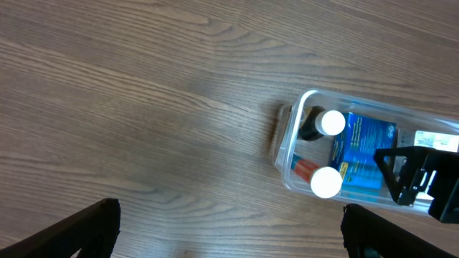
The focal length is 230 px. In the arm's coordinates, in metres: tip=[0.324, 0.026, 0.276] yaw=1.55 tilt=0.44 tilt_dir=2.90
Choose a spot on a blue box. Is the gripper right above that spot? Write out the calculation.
Blue box: pixel (367, 135)
Spot straight below the gripper: (211, 146)
Error right in the image ≈ 0.241 m
Error up in the image ≈ 0.020 m
Image right, in the arm's axes = (cos(yaw), sin(yaw)) = (cos(1.55), sin(1.55)) = (0.021, 1.000)
Image up, in the arm's axes = (-sin(yaw), cos(yaw)) = (-1.000, 0.021)
Move = error right × image right + error up × image up = 0.241 × (0.021, 1.000) + 0.020 × (-1.000, 0.021) = (-0.015, 0.241) m
Goal = tip + move = (0.324, 0.026) + (-0.015, 0.241) = (0.309, 0.267) m
Distance to move = √((-0.015)² + 0.241²) = 0.241 m
Lined up (within 0.02 m)? 0.241 ≥ 0.02, so no
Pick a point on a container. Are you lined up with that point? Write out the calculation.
Container: pixel (410, 119)
Spot straight below the gripper: (211, 146)
Error right in the image ≈ 0.285 m
Error up in the image ≈ 0.046 m
Image right, in the arm's axes = (cos(yaw), sin(yaw)) = (cos(1.55), sin(1.55)) = (0.021, 1.000)
Image up, in the arm's axes = (-sin(yaw), cos(yaw)) = (-1.000, 0.021)
Move = error right × image right + error up × image up = 0.285 × (0.021, 1.000) + 0.046 × (-1.000, 0.021) = (-0.040, 0.286) m
Goal = tip + move = (0.324, 0.026) + (-0.040, 0.286) = (0.284, 0.312) m
Distance to move = √((-0.040)² + 0.286²) = 0.289 m
Lined up (within 0.02 m)? 0.289 ≥ 0.02, so no
